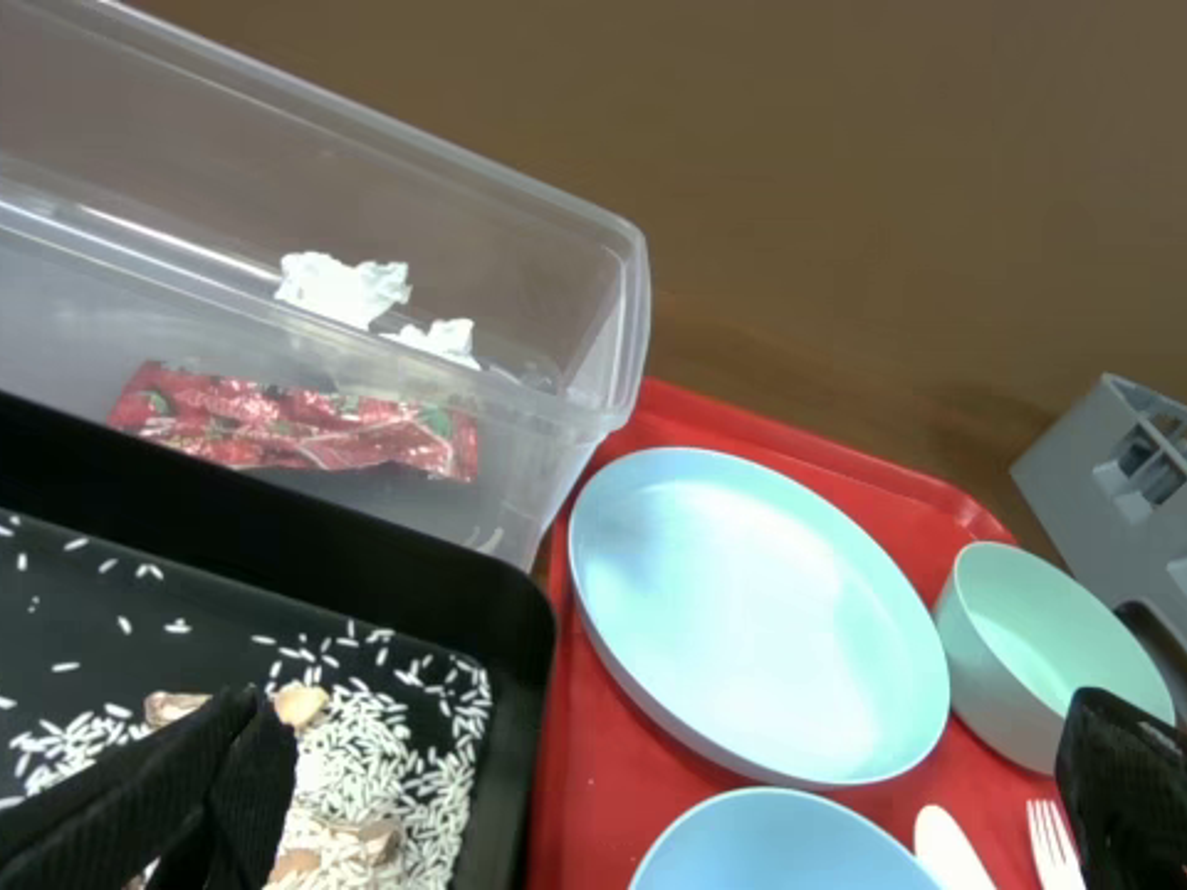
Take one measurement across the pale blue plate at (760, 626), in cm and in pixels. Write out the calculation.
Real size ≈ 18.1 cm
Opposite edges: (603, 469), (904, 770)
Size in pixels = √((904 - 603)² + (770 - 469)²) = 426 px
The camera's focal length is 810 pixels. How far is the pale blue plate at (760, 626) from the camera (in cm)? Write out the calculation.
Distance = focal length · real size / size in pixels = 810 · 18.1 / 426 = 34.4 cm
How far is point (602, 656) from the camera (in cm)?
30.2
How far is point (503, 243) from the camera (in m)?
0.395
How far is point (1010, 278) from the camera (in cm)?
61.7
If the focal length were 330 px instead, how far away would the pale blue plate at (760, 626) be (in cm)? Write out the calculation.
Distance = focal length · real size / size in pixels = 330 · 18.1 / 426 = 14.0 cm
